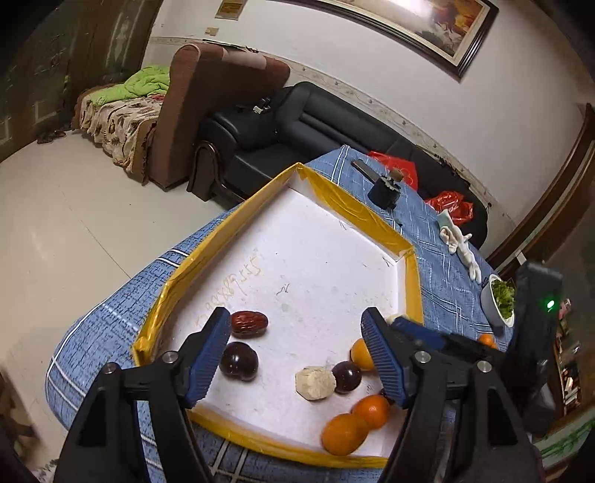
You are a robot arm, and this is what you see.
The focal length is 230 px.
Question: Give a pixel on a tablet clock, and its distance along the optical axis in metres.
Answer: Not in frame

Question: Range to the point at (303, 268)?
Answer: 0.249 m

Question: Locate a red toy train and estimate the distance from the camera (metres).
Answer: No red toy train in view

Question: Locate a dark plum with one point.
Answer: (238, 362)

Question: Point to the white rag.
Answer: (457, 242)

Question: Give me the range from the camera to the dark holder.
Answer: 0.460 m

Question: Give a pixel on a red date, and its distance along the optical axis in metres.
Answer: (249, 323), 0.165 m

